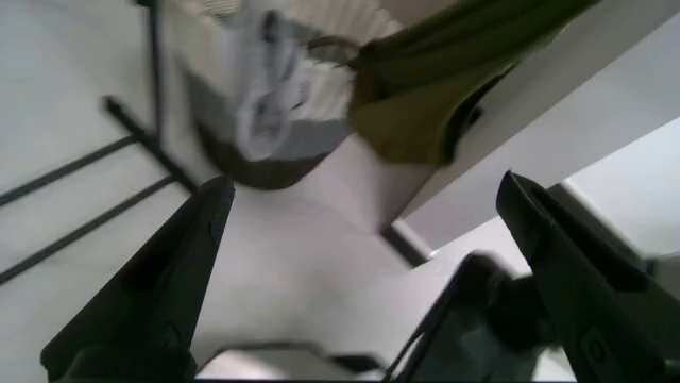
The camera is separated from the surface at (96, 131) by 0.847m.
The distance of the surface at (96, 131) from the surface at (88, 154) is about 0.071m.
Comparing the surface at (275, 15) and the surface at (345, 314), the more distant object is the surface at (345, 314).
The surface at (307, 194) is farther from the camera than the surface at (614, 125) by 0.481m.
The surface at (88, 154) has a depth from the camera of 0.813m.
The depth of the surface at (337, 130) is 0.764m.
